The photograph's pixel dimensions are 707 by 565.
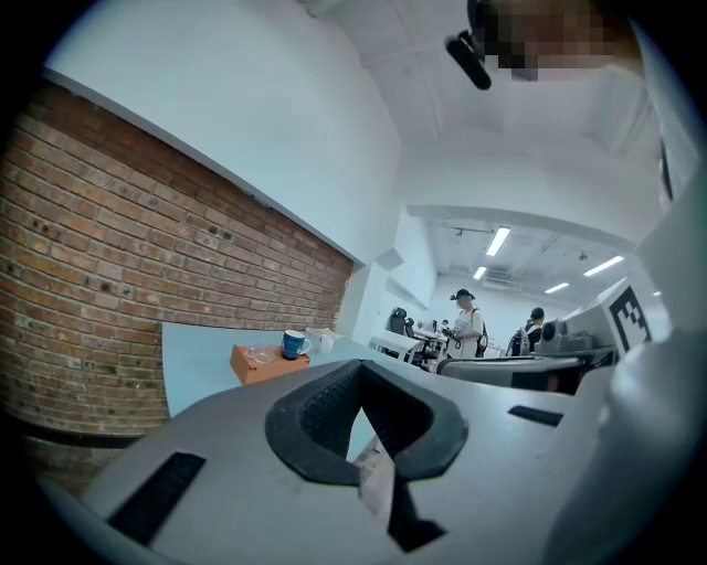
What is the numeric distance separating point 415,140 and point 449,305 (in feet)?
16.387

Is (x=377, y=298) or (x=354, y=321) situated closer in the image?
(x=354, y=321)

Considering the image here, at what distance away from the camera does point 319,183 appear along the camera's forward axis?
0.865 metres

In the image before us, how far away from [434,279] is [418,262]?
2679 mm

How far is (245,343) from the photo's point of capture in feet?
2.086

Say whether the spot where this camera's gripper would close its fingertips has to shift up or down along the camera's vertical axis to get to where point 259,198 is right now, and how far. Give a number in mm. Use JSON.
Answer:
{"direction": "up", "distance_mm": 447}

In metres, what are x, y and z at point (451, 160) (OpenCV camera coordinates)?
(0.991, -1.265, 1.392)

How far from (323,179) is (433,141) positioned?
1676 millimetres

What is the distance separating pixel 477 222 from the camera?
2.586 metres

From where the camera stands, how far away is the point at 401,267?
2.255 m

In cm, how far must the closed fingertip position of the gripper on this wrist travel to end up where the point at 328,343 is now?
79.5

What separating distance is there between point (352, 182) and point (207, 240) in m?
0.970

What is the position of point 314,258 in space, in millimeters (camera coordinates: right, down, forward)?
(-294, -151, 1127)

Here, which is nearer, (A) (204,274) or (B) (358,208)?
(A) (204,274)

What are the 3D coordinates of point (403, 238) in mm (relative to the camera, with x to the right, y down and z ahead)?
(456, -406, 1566)

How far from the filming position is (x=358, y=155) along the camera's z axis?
3.555 feet

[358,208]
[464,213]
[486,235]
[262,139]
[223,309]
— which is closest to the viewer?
[262,139]

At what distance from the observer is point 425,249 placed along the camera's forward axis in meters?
3.509

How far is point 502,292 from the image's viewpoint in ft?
14.749

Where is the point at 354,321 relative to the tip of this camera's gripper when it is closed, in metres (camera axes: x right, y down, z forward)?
(-0.032, 0.299, 1.290)

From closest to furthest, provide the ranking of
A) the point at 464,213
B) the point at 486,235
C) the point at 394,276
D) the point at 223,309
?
the point at 223,309, the point at 464,213, the point at 394,276, the point at 486,235

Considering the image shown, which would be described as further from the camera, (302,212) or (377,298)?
(377,298)

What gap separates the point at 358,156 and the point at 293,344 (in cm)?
130.6

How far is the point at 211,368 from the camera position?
381 mm

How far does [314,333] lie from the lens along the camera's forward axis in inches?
43.95

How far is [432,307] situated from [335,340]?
5.074 m

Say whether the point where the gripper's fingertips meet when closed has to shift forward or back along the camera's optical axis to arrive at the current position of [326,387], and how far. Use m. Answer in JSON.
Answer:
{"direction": "back", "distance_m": 0.034}
